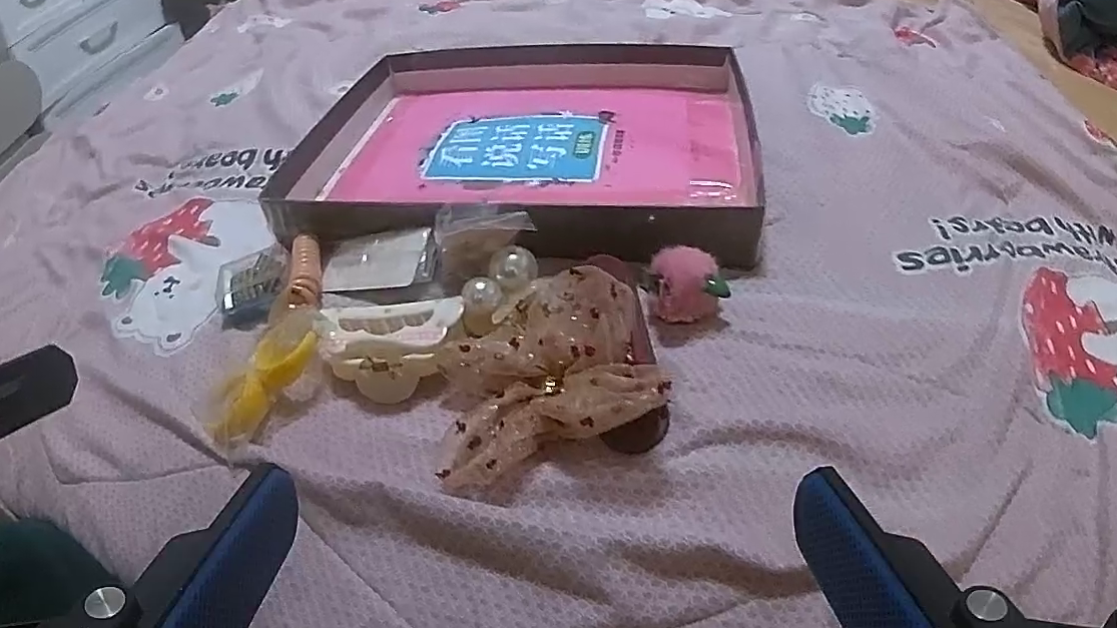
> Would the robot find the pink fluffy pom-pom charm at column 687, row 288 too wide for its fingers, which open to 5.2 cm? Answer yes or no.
no
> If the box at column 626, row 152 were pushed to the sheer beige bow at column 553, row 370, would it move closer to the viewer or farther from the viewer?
closer
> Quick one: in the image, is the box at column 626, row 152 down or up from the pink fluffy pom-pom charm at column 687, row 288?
up
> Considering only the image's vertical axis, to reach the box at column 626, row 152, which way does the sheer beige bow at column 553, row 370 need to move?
up
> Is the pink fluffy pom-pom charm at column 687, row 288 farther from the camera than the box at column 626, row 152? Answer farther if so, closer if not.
closer
